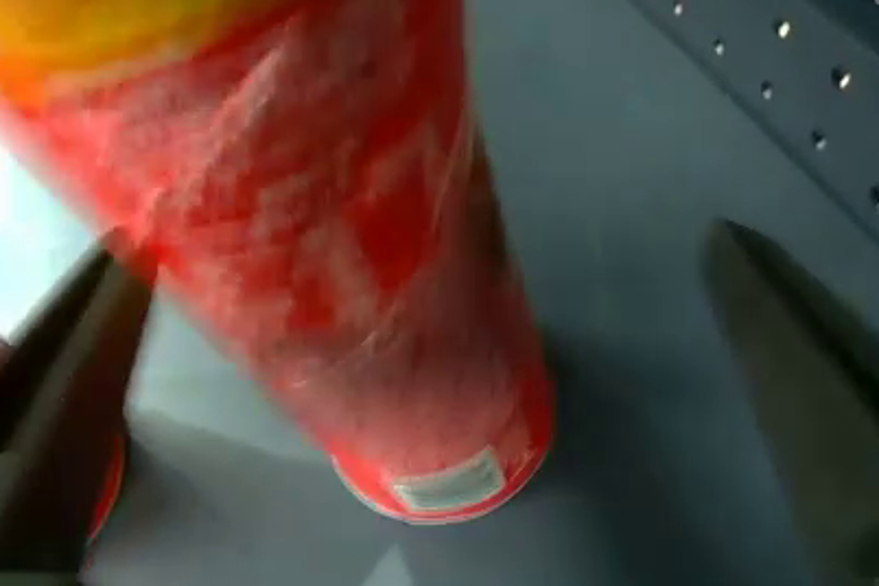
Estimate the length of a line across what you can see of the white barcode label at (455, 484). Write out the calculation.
True size ≈ 2.4 cm
Endpoints: (404, 502), (499, 470)
Apparent size = √((499 − 404)² + (502 − 470)²) = 100 px
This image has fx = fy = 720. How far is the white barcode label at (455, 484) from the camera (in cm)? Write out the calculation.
Distance from the camera = focal length × true size ÷ apparent size = 720 × 2.4 ÷ 100 = 17.3 cm
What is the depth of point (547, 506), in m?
0.189
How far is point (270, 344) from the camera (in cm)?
10.9
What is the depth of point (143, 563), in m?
0.207
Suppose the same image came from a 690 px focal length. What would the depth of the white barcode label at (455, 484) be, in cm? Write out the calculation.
Distance from the camera = focal length × true size ÷ apparent size = 690 × 2.4 ÷ 100 = 16.6 cm
